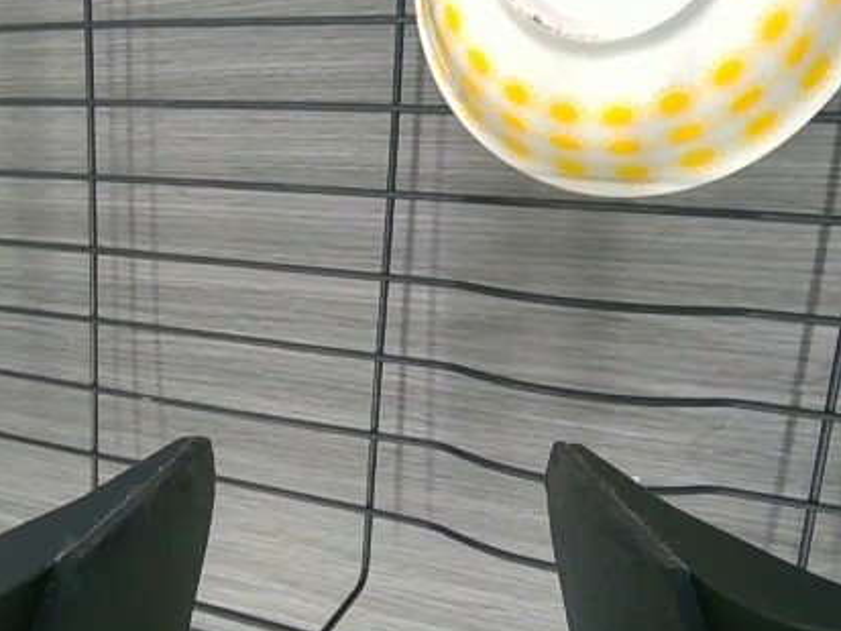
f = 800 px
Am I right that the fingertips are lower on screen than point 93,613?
No.
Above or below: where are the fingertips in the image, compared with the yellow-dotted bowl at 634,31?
The fingertips appear below the yellow-dotted bowl at 634,31 in the image.
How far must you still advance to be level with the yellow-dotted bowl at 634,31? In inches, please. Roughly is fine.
About 3 in along the axis.
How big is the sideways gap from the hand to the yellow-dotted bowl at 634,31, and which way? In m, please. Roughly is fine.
Best guess: 0.05 m right.
